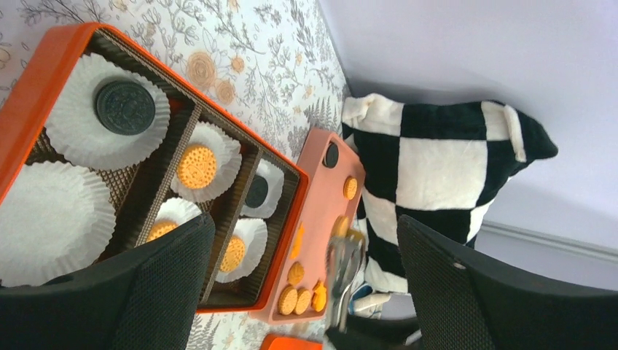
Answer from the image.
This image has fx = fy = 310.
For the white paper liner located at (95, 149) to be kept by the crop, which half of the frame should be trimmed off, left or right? right
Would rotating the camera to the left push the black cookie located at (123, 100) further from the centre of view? no
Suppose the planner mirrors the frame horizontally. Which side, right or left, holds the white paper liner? right
